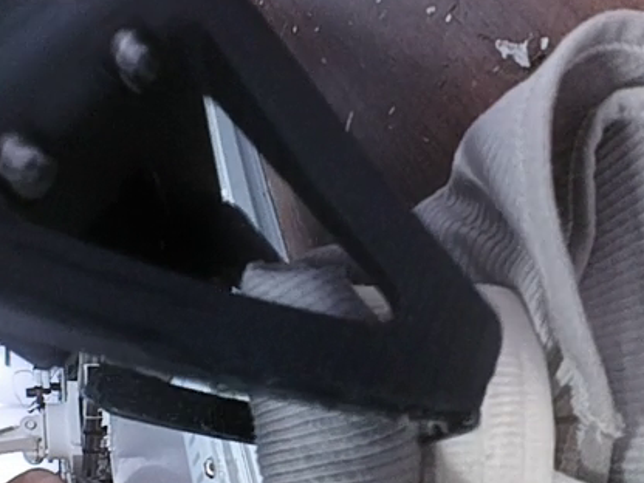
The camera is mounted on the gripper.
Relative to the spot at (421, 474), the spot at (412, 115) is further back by 5.3 cm.
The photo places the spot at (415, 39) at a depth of 12.7 cm.
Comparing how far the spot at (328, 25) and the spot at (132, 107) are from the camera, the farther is the spot at (328, 25).
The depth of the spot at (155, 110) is 7.3 cm.
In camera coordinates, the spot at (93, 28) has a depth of 6.3 cm.
